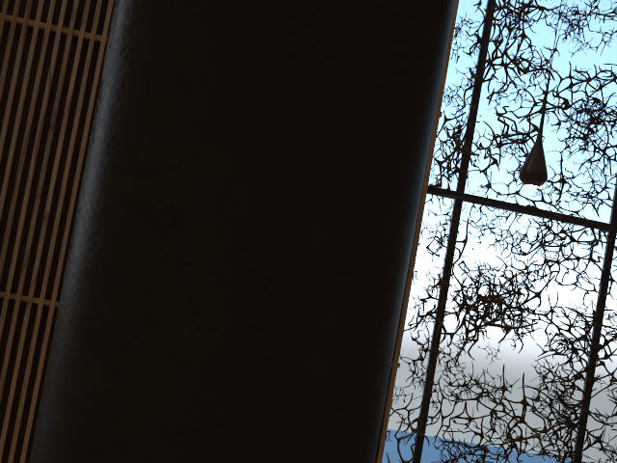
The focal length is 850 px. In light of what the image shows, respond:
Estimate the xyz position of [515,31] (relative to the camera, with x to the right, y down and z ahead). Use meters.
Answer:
(1.59, -1.54, 6.83)

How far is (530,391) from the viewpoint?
7.01 m

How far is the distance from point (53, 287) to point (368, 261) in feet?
18.4

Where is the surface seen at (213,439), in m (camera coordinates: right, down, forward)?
(-0.07, 0.15, 0.60)

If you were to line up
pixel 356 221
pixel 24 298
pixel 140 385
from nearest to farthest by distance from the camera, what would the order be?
pixel 140 385 → pixel 356 221 → pixel 24 298

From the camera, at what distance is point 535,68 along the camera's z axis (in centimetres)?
700

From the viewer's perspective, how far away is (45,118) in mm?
6043

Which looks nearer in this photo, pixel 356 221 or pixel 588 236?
pixel 356 221

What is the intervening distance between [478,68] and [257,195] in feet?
22.2

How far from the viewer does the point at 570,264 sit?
719cm

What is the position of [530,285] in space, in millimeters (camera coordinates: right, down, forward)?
(1817, 443, 7102)

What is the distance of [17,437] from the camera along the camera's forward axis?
5776mm

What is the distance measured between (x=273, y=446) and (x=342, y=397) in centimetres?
7

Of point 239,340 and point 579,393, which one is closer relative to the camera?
point 239,340

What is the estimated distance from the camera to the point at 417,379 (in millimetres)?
6827

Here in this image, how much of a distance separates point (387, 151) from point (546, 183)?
655cm

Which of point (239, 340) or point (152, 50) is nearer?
point (239, 340)

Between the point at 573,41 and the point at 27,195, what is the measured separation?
4528 millimetres

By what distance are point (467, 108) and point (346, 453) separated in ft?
22.0

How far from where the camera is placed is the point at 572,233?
284 inches

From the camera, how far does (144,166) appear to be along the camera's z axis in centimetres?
64

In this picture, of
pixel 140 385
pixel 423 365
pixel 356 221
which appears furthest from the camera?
pixel 423 365

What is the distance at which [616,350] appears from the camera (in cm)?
720
